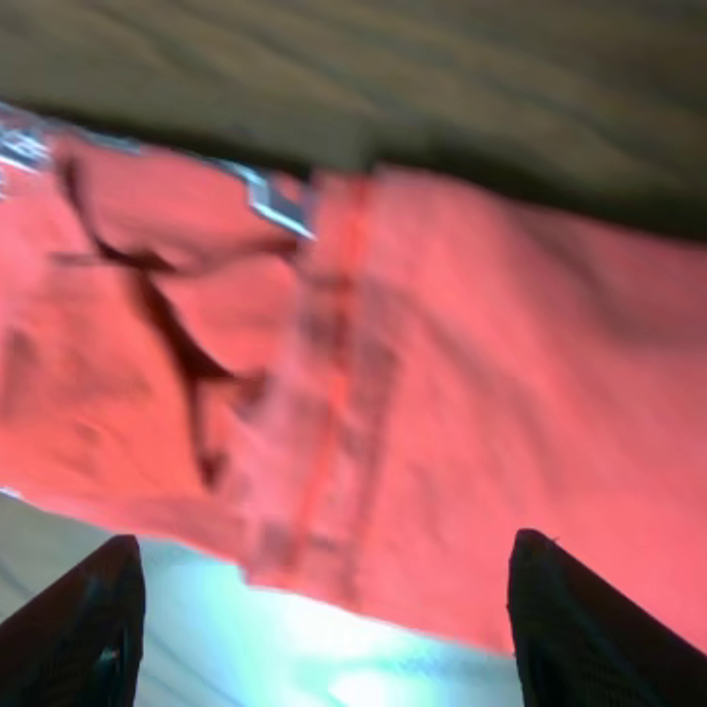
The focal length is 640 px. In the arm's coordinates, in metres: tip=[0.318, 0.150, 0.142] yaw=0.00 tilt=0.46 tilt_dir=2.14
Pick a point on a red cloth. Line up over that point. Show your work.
Red cloth: at (431, 381)
Going straight down, the gripper lands at: (422, 437)
Gap right in the image ≈ 0.003 m
Gap up in the image ≈ 0.019 m
Image right, in the arm's axes = (cos(yaw), sin(yaw)) = (cos(0.00), sin(0.00)) = (1.000, 0.000)
Image up, in the arm's axes = (-sin(yaw), cos(yaw)) = (0.000, 1.000)
Move = gap right × image right + gap up × image up = 0.003 × (1.000, 0.000) + 0.019 × (0.000, 1.000) = (0.003, 0.019) m
Target = tip + move = (0.318, 0.150) + (0.003, 0.019) = (0.321, 0.169) m
Distance to move = √(0.003² + 0.019²) = 0.019 m
Lined up to begin with (within 0.02 m)? 0.019 < 0.02, so yes
